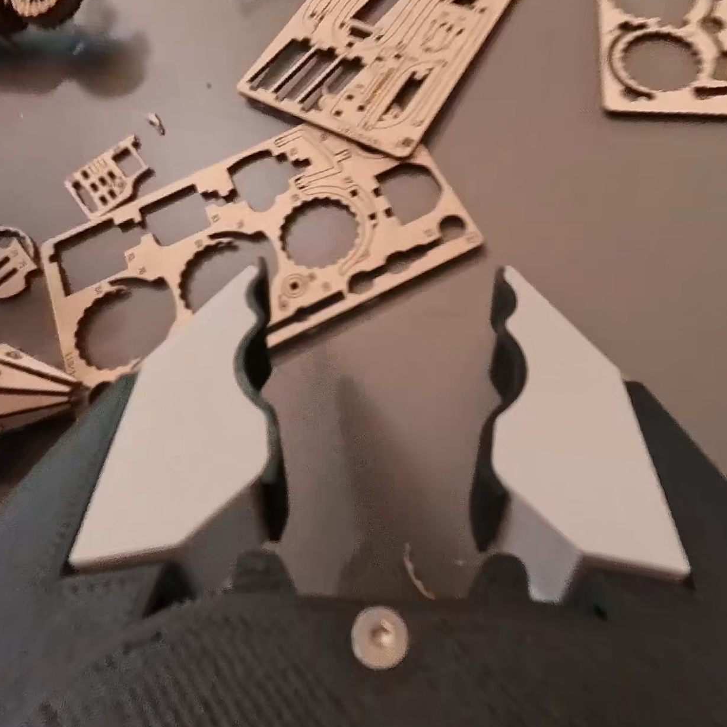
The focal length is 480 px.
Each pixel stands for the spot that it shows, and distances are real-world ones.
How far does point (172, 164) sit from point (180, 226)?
0.109 ft

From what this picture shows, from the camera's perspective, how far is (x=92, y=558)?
66 mm

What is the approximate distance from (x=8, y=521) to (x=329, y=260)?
14.0cm

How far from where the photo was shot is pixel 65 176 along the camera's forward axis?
0.217 meters

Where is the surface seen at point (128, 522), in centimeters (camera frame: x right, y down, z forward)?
(-3.2, 2.1, 6.9)

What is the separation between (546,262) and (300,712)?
0.166 m

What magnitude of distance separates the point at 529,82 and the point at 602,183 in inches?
2.32

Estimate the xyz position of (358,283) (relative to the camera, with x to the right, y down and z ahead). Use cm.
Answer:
(-0.2, -3.3, 18.7)

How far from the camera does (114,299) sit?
19.9 centimetres

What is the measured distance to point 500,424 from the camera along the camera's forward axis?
0.266 ft

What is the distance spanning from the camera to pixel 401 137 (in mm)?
191

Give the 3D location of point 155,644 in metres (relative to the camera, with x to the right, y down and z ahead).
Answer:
(-0.021, 0.028, 0.054)

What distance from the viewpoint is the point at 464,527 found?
16.3 centimetres

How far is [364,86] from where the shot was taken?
201mm

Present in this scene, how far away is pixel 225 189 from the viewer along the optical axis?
0.202 metres

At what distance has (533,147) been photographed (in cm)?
18.9
